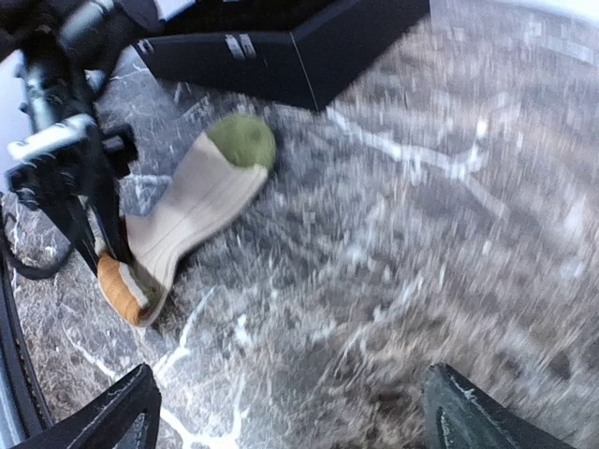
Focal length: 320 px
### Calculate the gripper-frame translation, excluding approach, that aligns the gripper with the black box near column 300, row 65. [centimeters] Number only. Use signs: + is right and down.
0.6, -10.0

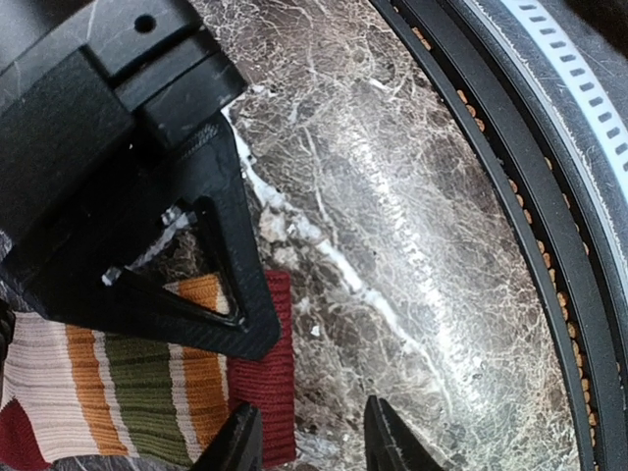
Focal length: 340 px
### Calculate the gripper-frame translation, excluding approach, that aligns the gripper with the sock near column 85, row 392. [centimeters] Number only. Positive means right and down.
-10.2, 2.5

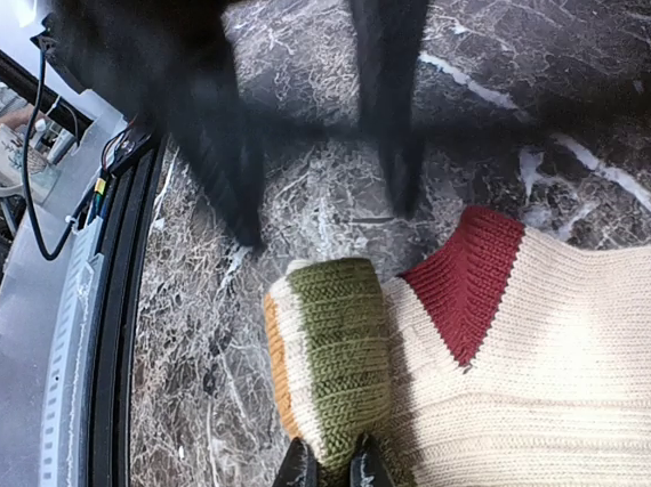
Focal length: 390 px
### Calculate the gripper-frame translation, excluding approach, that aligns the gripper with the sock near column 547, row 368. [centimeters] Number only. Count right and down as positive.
5.0, -2.8

